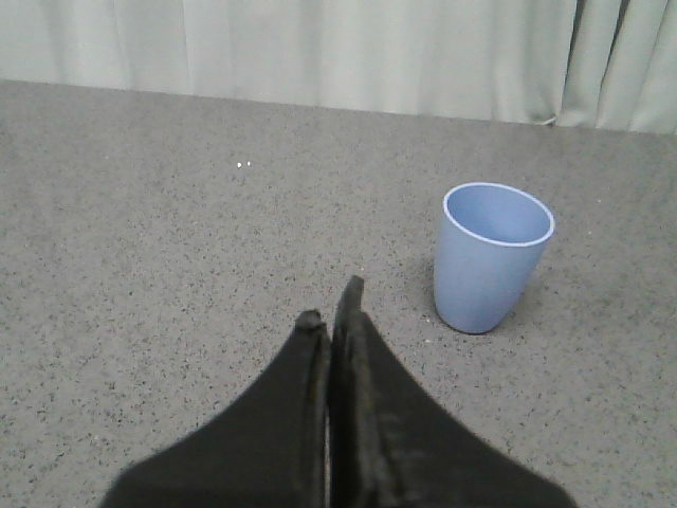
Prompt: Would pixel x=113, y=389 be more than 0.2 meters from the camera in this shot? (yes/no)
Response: Yes

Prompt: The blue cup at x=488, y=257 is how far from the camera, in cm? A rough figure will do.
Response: Roughly 36 centimeters.

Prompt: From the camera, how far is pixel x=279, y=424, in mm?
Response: About 72 millimeters.

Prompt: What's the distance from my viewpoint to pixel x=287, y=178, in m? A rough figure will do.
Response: 0.59 meters or so.

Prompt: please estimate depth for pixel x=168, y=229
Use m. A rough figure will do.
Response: I'd say 0.50 meters.

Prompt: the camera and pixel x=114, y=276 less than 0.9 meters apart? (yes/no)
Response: Yes

